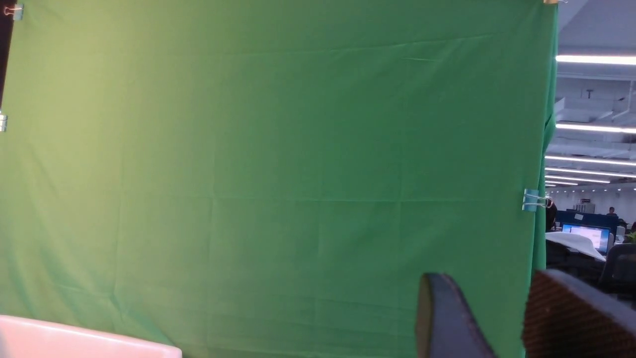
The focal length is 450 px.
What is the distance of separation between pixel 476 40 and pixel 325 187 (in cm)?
32.2

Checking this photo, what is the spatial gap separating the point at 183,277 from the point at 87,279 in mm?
194

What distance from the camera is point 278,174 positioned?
0.74 metres

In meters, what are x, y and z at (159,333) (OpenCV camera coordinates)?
(-0.291, 0.254, 0.787)

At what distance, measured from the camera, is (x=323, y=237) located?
2.383ft

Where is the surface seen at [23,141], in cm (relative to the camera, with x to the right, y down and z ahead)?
(-58.3, -8.8, 86.8)

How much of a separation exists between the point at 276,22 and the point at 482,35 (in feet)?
1.09

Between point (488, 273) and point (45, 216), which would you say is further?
point (45, 216)

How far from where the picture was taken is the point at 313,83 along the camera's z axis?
28.97 inches

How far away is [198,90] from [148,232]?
26.4cm

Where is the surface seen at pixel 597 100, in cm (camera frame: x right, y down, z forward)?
(300.4, -96.7, 503.1)

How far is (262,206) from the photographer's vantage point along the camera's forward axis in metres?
0.75

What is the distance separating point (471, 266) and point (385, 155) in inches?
8.36

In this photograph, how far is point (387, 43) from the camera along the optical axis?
713 millimetres

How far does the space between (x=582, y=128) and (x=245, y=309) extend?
5513 millimetres

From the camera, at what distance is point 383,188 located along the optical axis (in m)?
0.71

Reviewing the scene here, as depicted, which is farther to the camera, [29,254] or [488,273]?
[29,254]

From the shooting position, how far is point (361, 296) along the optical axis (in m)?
0.71

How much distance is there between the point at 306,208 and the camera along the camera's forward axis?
73.3 centimetres

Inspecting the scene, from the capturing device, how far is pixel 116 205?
81.2 cm
